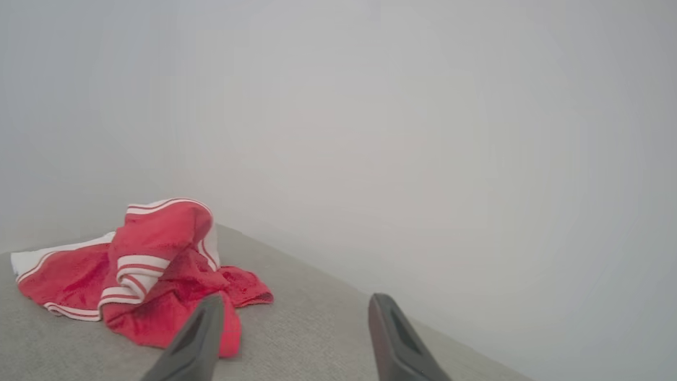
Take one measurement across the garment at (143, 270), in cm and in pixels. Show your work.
Actual size ≈ 13.1 cm
Endpoints: (133, 340), (153, 202)
Apparent size = sqrt((153 - 133)^2 + (340 - 202)^2) = 139 px
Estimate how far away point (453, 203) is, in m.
0.447
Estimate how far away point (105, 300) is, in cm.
31.3
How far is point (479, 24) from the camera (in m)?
0.383
